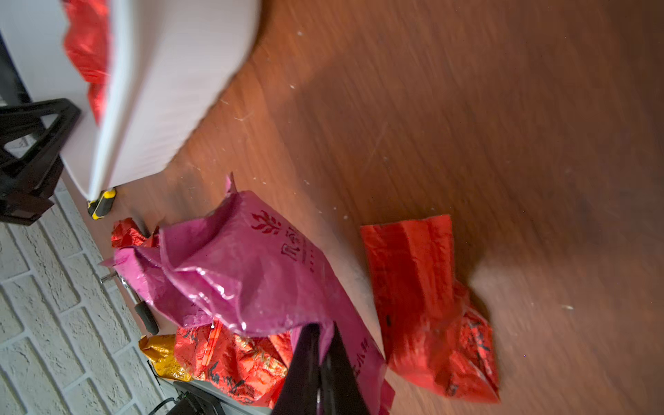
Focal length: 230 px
From the lens, point <247, 313> is about 7.1 cm away.
Point <591, 40> has a depth from the camera of 6.7 cm.
From where the picture was taken, point <521, 245> is about 9.2 cm away.
Behind point <313, 18>, at a greater camera distance, sits point <48, 119>, by 9.6 cm.
The estimated depth of point <321, 29> from the camera is 10.8 cm.
The distance between the lens and point <156, 269> is 18.4 cm.
